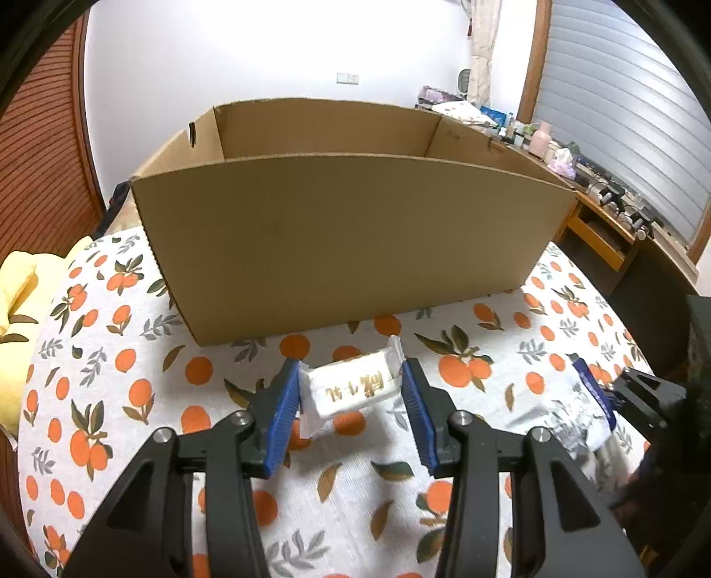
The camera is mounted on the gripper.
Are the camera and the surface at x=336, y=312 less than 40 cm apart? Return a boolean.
True

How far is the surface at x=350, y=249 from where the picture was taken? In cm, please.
It's about 14.1 cm away.

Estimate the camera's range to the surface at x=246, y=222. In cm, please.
It's 11.0 cm away.

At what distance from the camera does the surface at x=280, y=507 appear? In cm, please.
Depth: 10.5 cm.

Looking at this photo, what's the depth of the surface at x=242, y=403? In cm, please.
14.4 cm.

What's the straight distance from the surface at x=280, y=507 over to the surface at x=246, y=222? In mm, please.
About 141 mm apart.

